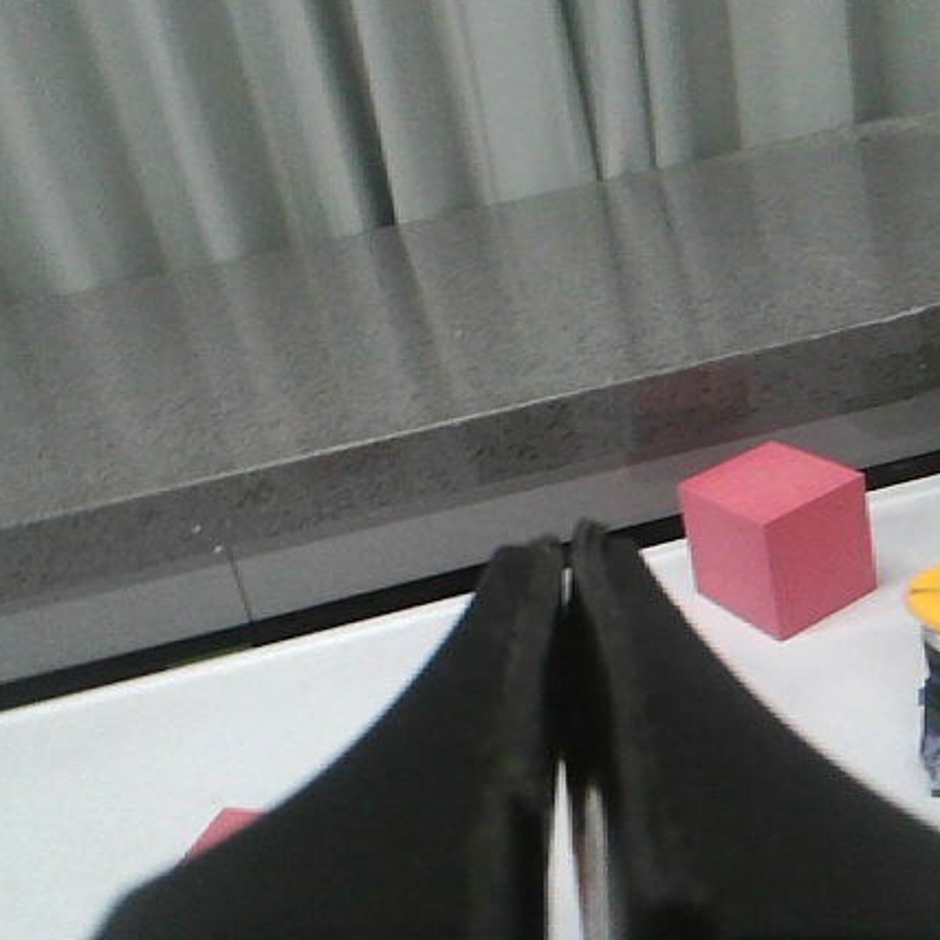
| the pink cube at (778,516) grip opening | 0.083 meters |
